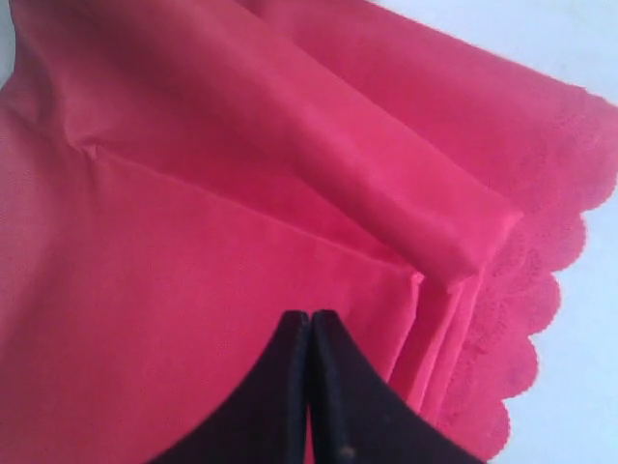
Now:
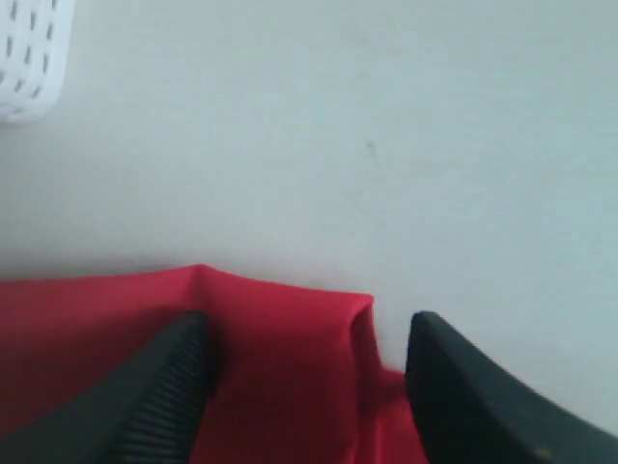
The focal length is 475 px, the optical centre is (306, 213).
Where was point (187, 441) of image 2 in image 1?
on the gripper
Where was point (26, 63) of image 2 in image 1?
out of view
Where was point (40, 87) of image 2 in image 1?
out of view
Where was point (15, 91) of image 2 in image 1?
out of view
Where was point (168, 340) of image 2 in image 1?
on the gripper
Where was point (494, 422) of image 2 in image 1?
on the gripper
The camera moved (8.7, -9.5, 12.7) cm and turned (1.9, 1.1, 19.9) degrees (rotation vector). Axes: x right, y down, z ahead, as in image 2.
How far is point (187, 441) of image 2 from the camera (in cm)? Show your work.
Same point in image 1: it moves with the camera, so can't triangulate
Estimated depth ~ 10.2 cm
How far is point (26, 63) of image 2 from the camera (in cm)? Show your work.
Same point in image 1: out of view, so can't triangulate
Estimated depth ~ 13.8 cm
